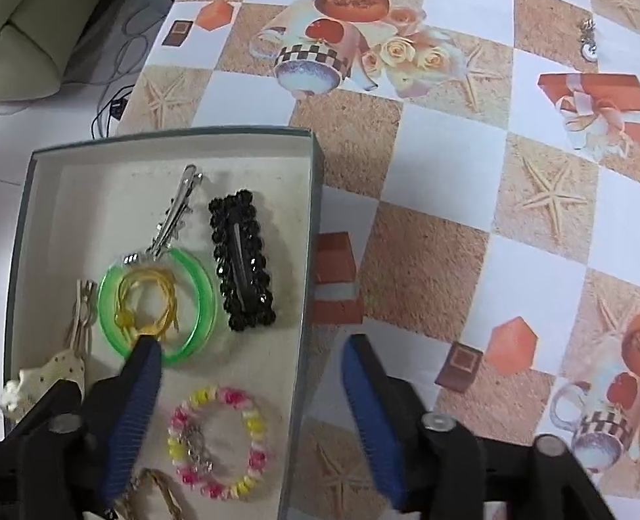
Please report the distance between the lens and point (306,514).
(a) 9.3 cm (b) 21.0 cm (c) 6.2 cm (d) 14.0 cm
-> b
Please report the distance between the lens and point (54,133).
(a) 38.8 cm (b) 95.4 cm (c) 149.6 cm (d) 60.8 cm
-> b
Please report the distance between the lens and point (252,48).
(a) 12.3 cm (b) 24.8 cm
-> b
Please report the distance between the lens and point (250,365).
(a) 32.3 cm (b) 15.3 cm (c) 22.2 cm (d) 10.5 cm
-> c
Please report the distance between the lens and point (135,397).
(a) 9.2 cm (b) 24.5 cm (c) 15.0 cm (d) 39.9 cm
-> a
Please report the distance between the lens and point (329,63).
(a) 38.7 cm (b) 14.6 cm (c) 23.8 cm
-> c
